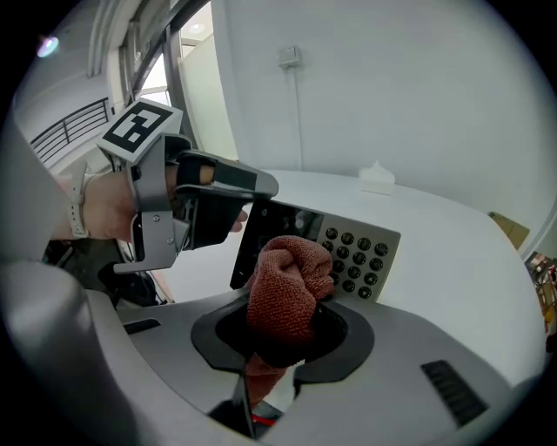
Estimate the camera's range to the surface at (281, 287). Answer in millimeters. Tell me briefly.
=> Along the camera's viewing axis, the surface at (281, 287) is 69 mm out.
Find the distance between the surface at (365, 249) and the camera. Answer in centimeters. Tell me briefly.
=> In this image, the depth of the surface at (365, 249) is roughly 9.0 cm.
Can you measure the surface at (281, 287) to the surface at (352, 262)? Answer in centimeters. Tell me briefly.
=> distance from the surface at (281, 287) to the surface at (352, 262) is roughly 6.0 cm
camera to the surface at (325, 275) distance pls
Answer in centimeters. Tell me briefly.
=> The range from the camera to the surface at (325, 275) is 8.6 cm.
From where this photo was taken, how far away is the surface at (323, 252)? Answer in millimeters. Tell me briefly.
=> The distance between the lens and the surface at (323, 252) is 91 mm.
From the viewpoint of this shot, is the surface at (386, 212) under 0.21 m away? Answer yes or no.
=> no
